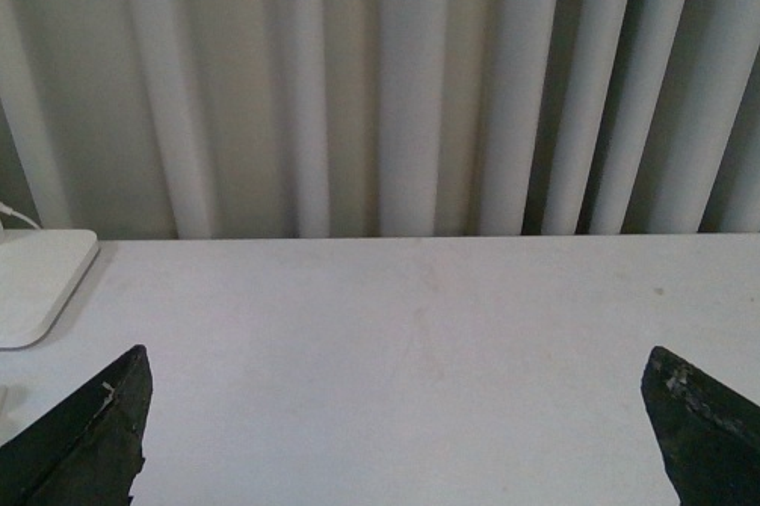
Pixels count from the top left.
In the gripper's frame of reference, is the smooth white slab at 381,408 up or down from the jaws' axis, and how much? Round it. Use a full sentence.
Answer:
In the gripper's own frame, the vertical correction needed to align with the smooth white slab at 381,408 is 0.24 metres down.
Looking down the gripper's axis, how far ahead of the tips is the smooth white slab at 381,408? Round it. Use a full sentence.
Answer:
In the gripper's forward direction, the gap from the tips to the smooth white slab at 381,408 measures 0.22 metres.
